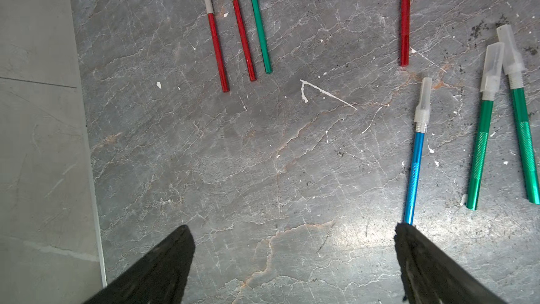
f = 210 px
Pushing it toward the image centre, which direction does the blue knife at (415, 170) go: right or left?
left
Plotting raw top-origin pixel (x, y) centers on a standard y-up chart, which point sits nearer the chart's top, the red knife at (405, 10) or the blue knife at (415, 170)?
the blue knife
